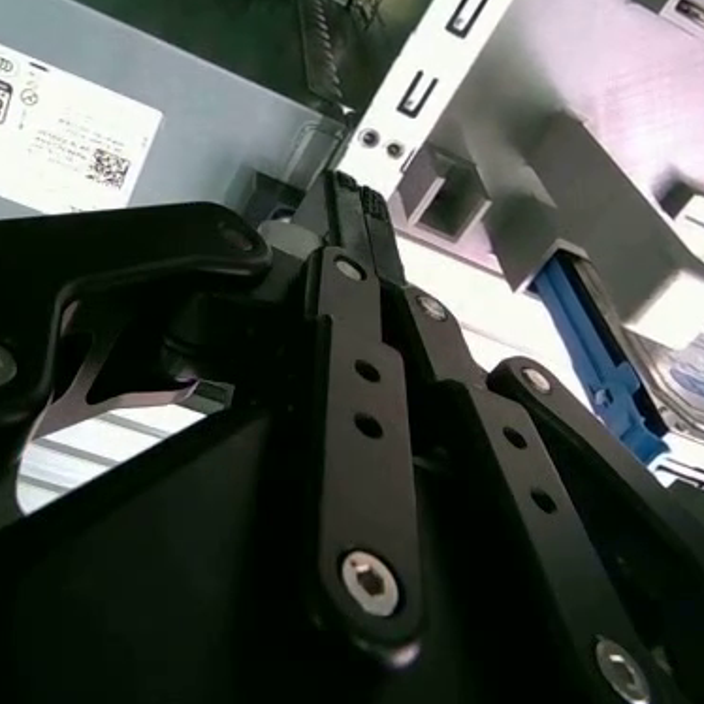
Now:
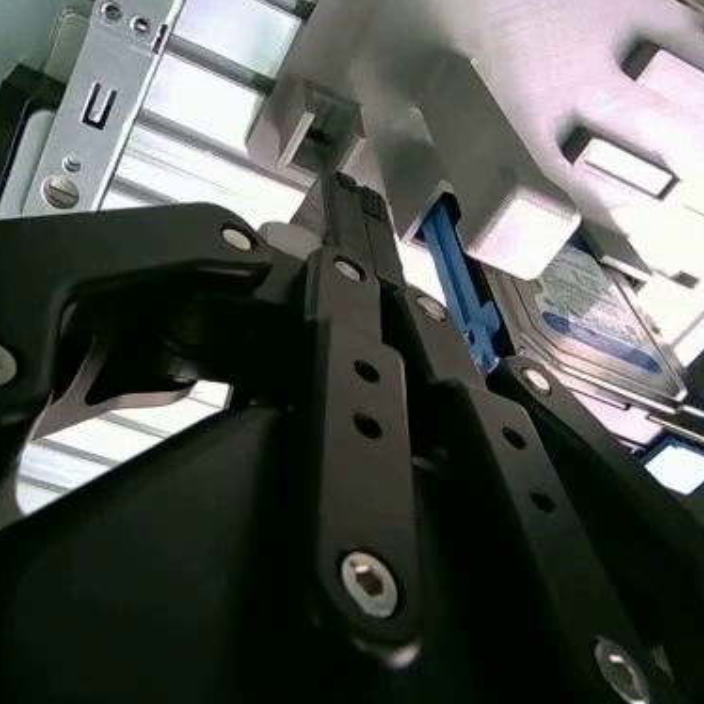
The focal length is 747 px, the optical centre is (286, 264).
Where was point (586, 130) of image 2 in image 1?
[687, 187]
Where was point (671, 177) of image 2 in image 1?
out of view
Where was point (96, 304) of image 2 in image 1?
on the gripper
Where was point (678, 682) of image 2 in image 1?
on the gripper
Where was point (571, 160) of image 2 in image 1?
[672, 215]
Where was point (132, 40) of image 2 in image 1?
[383, 162]
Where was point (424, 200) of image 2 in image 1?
[538, 255]
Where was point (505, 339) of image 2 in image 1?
[646, 398]
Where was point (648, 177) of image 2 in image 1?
out of view
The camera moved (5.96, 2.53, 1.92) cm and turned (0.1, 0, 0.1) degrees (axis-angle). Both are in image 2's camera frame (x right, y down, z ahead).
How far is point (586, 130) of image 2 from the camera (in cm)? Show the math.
Same point in image 1: (687, 187)
Lens distortion: small
With the camera's turn undone = (687, 187) rotated by (-0.1, 0, -0.1) degrees = (687, 188)
Disparity in x = 687 - 586 = 101 px
Pixels from centre = 687 - 286 = 401 px
Depth = (focal length × move right - pixels from centre × move ahead) / disparity = (747 × 5.96 - 401 × 1.92) / 101 = (4452.12 - 769.92) / 101 = 3682.2 / 101 = 36.5 cm
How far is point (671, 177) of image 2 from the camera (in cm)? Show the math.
Same point in image 1: out of view, so can't triangulate
Estimated depth ≈ 36.6 cm
